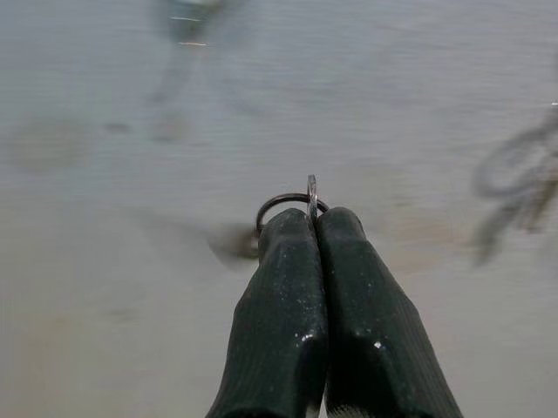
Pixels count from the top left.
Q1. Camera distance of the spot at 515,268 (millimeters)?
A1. 239 millimeters

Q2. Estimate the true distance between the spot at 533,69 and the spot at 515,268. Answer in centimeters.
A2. 12.9 centimeters

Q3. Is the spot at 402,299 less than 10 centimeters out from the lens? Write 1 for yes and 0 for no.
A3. 1

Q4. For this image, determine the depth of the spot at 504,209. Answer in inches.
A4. 8.8 inches

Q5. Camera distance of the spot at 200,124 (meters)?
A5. 0.231 meters

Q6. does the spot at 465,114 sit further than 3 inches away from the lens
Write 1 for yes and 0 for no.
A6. 1

